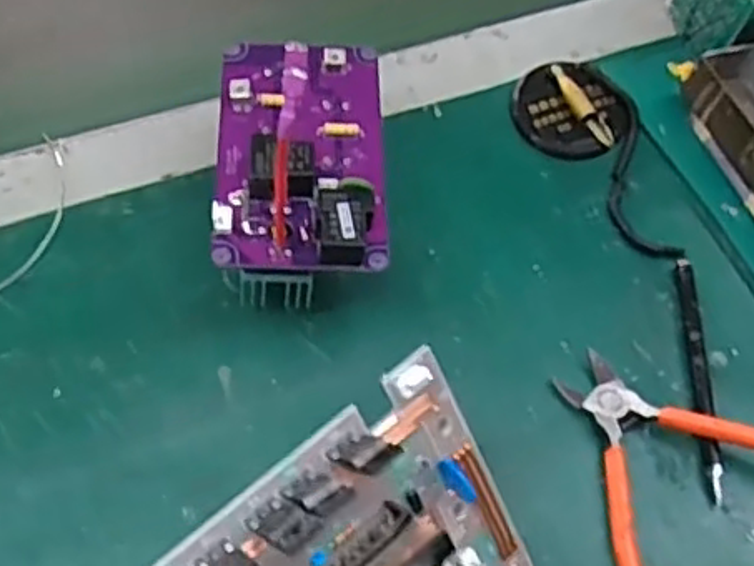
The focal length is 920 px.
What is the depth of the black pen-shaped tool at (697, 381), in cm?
47.7
